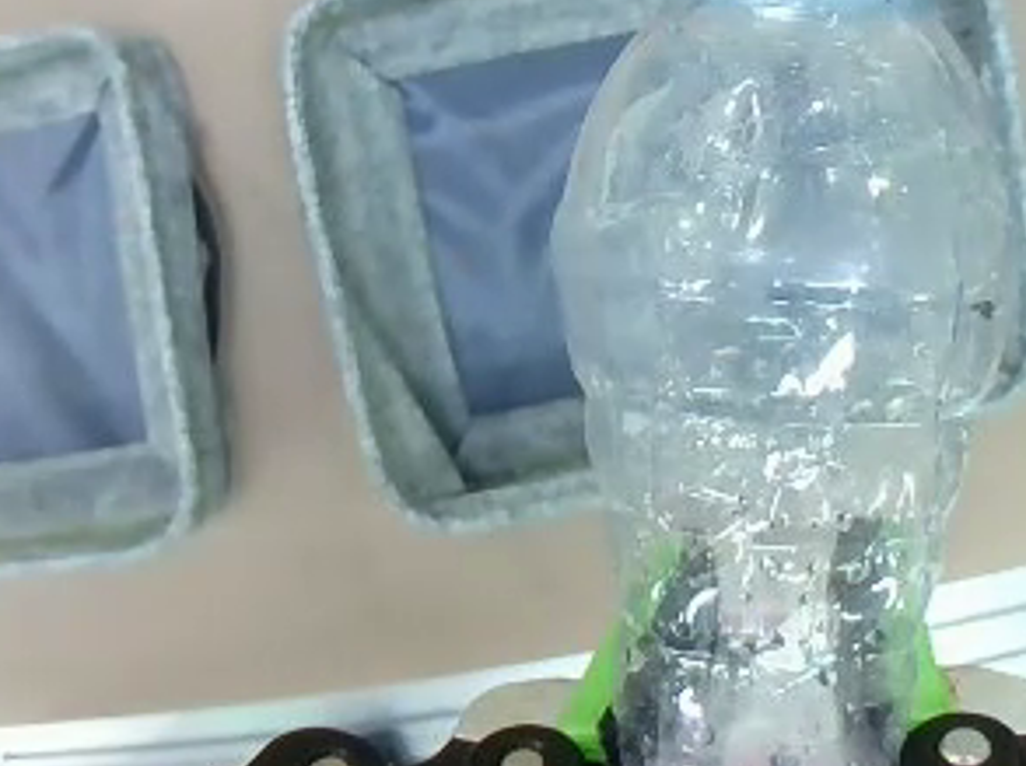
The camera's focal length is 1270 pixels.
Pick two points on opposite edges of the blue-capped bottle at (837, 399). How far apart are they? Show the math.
Physical span ≈ 3.6 cm
Edge pixels: (588, 419), (986, 388)
Span in pixels = sqrt((986 - 588)^2 + (419 - 388)^2) = 399 px
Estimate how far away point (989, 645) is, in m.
0.763
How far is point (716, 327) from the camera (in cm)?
10.4
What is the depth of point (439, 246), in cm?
55.6
